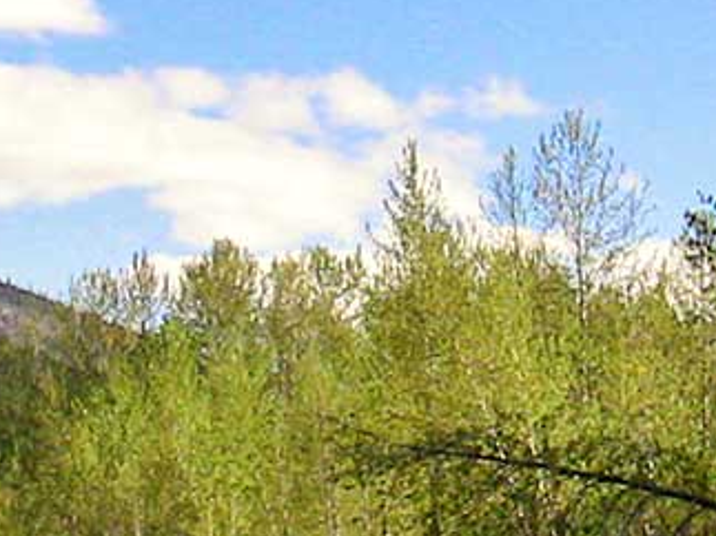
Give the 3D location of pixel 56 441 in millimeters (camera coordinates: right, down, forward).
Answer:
(-8615, 5051, 61792)

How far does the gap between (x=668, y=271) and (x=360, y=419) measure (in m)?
10.9

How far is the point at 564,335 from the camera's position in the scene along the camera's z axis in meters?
45.5

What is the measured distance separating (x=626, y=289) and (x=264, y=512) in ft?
36.2

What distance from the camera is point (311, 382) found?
179 feet

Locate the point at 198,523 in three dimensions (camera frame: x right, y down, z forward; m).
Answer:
(-4.01, 6.49, 53.63)

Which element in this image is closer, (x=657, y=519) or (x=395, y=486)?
(x=395, y=486)

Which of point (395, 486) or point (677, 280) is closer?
point (395, 486)

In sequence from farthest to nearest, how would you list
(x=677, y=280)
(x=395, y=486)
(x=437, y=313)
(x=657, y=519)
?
1. (x=677, y=280)
2. (x=437, y=313)
3. (x=657, y=519)
4. (x=395, y=486)

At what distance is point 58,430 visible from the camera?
61.6m

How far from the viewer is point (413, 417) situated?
40.0 metres

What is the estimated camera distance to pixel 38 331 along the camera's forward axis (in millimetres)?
76242

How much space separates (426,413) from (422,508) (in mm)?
2751

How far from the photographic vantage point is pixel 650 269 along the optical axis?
165ft

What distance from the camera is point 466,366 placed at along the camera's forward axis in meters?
41.6

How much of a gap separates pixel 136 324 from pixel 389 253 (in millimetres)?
21103

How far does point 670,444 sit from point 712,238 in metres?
11.1

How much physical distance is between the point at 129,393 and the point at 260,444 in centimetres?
588

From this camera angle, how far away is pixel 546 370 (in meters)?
42.7

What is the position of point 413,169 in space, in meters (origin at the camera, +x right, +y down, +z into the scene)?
(1.33, -2.35, 50.24)

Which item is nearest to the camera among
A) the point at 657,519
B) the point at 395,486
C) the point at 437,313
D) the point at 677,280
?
the point at 395,486

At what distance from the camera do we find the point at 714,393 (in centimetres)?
4768
